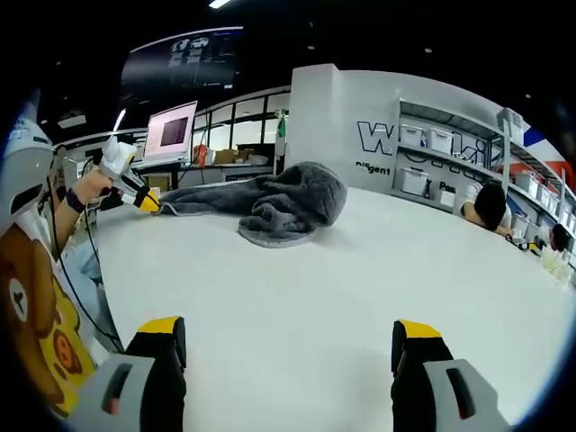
what is distance of the lit monitor at (170, 133) to the camera
A: 0.20 m
B: 1.09 m
C: 0.62 m
D: 0.35 m
C
Can you measure the surface at (350, 264) to the lit monitor at (170, 133)?
A: 1.59 m
B: 0.84 m
C: 3.02 m
B
Tell me the distance from the viewpoint to the surface at (348, 123).
A: 7.15 m
B: 2.26 m
C: 4.02 m
D: 12.71 m
B
Give me the range from the camera to the surface at (348, 153).
A: 1.16 m
B: 10.27 m
C: 2.40 m
D: 4.96 m
C
Along the viewing direction, how far away is the surface at (439, 179)?
A: 1.89 m
B: 3.49 m
A
Can you tell how far the surface at (267, 99) is from the camera?
A: 0.93 m
B: 3.37 m
C: 1.77 m
B
